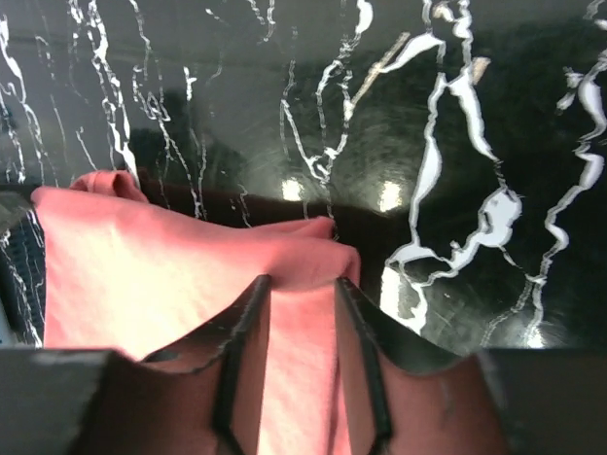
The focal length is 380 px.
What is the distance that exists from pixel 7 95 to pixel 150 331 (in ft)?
0.890

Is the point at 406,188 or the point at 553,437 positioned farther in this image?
the point at 406,188

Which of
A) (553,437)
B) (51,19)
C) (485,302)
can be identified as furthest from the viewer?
(51,19)

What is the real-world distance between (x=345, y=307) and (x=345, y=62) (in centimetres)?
9.3

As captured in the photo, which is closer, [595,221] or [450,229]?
[595,221]

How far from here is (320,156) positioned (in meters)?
0.163

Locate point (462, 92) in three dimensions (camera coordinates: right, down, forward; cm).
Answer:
(5.2, -4.4, 12.5)

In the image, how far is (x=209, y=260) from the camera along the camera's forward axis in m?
0.170

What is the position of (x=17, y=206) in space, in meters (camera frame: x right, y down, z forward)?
(-0.186, -0.014, 0.246)

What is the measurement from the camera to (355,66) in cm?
14.4

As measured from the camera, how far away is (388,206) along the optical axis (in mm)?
151

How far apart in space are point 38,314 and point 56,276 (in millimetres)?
238

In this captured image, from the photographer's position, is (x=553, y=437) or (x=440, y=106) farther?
(x=440, y=106)

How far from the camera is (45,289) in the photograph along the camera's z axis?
16.28 inches

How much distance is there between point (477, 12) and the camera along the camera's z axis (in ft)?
0.382

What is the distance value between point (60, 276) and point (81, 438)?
0.934 feet

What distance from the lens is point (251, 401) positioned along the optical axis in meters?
0.088

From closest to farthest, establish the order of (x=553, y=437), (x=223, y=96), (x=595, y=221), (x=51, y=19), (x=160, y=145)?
(x=553, y=437) → (x=595, y=221) → (x=223, y=96) → (x=160, y=145) → (x=51, y=19)

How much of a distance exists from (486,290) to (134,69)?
0.217 metres

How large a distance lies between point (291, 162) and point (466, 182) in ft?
0.249

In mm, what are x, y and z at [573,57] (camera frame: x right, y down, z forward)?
(76, -48, 106)

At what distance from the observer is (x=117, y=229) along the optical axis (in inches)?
8.26

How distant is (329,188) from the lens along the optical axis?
165 mm
